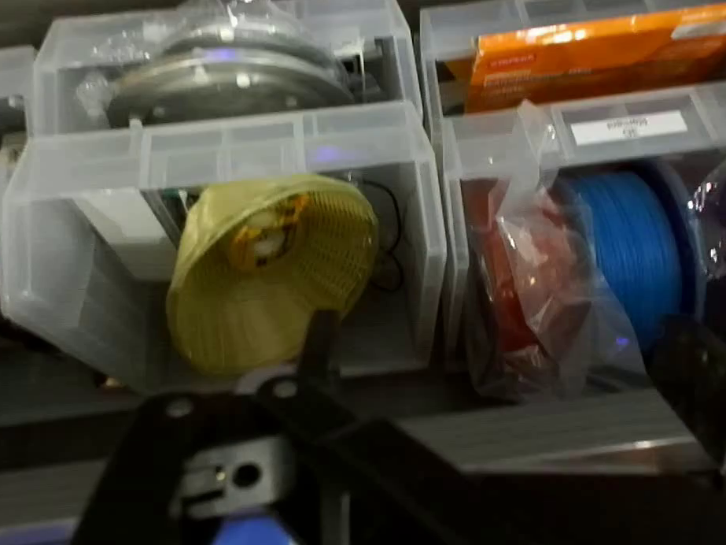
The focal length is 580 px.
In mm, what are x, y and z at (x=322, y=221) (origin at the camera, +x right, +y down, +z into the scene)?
(-32, -41, 466)

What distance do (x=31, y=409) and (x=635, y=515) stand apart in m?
0.65

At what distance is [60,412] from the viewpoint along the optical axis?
604 millimetres

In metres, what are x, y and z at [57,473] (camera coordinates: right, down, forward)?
(-0.140, 0.092, 0.274)

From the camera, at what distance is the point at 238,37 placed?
1.314 feet

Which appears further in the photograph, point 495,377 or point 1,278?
point 495,377

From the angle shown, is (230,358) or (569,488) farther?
(230,358)

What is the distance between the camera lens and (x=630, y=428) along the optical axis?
0.25m

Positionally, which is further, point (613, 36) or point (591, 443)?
point (613, 36)

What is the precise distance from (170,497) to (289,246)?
40.1cm

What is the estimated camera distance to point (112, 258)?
1.629ft

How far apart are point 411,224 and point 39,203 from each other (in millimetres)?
261

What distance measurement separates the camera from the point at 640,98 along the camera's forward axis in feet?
1.35

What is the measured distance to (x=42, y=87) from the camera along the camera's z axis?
42.3cm

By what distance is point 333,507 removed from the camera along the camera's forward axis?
9.6 centimetres

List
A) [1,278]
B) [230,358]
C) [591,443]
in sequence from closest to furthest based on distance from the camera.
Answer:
[591,443] → [1,278] → [230,358]

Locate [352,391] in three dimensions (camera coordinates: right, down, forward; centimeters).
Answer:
(-1.0, 11.7, 57.5)

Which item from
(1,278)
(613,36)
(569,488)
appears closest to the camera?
(569,488)

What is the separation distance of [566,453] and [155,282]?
1.349ft

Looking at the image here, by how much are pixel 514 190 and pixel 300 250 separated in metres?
0.19

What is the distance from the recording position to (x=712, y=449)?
130mm

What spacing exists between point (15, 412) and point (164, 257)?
0.27 meters

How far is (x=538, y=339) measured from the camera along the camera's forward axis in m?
0.40
